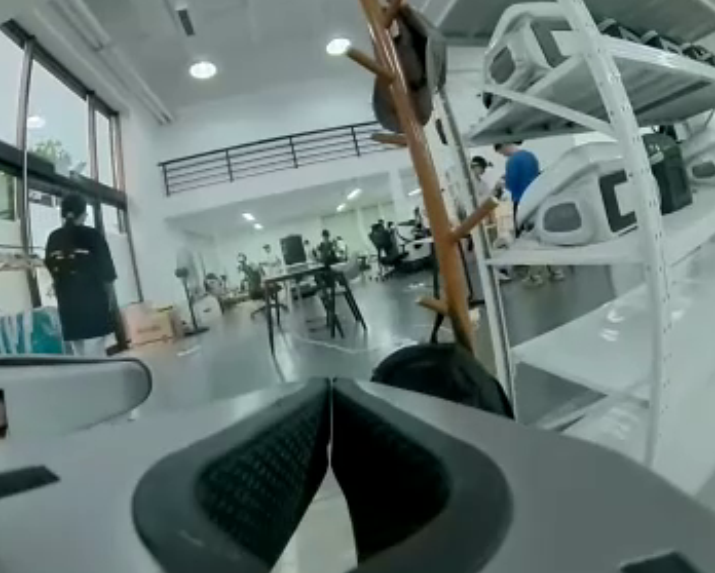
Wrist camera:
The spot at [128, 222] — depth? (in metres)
4.77 m
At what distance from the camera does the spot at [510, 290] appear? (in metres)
3.25 m
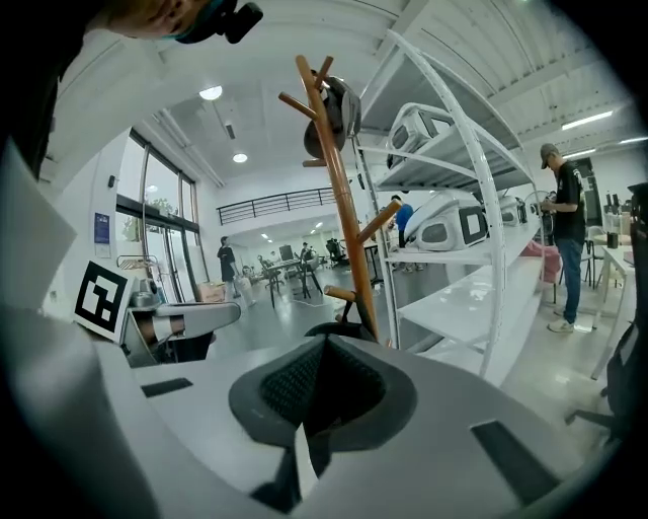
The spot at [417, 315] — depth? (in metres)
0.77 m
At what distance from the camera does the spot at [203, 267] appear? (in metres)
4.39 m
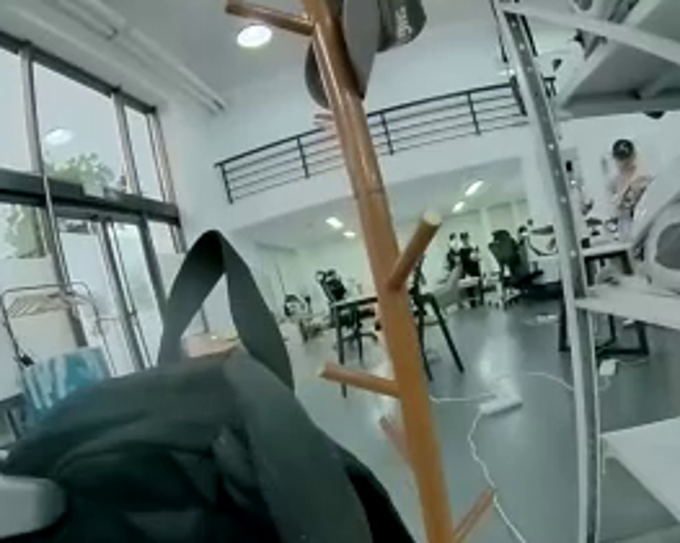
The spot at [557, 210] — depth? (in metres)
0.80 m
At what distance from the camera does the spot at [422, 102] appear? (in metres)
5.75 m
